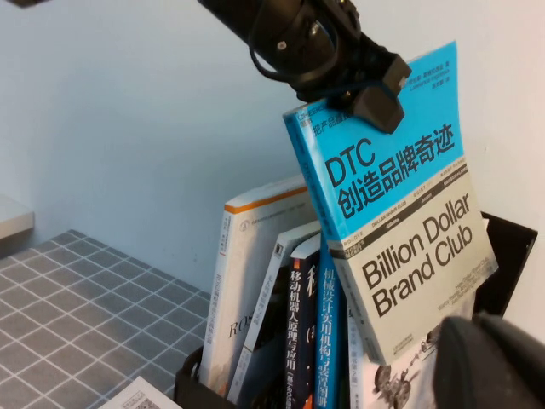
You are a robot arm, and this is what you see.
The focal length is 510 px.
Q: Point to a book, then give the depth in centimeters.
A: 399,231, 44 centimeters
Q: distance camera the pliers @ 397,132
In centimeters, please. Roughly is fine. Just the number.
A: not in frame
